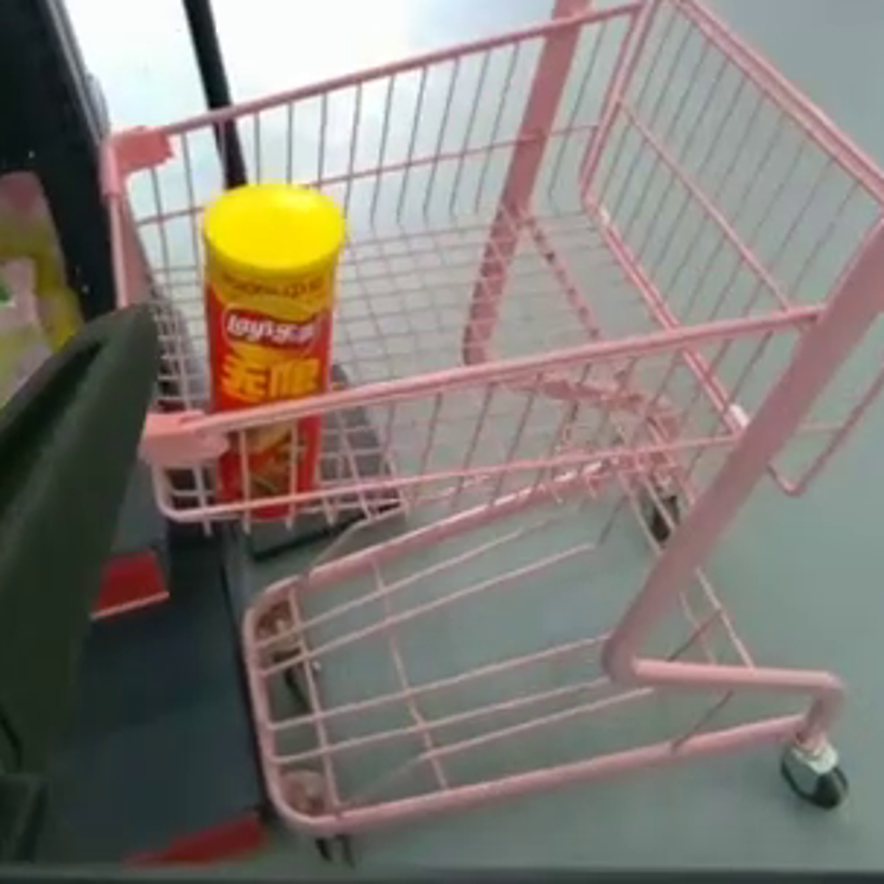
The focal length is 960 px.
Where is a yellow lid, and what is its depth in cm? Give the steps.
Location: (269, 223)
Endpoints: (205, 230), (345, 230)
Span in pixels = 345 - 205 = 140 px
Physical span ≈ 6.9 cm
Depth = focal length · physical span / span in pixels = 960 · 6.9 / 140 = 47.3 cm
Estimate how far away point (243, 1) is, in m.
2.362
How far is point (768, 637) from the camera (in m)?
1.232
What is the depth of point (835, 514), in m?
1.352
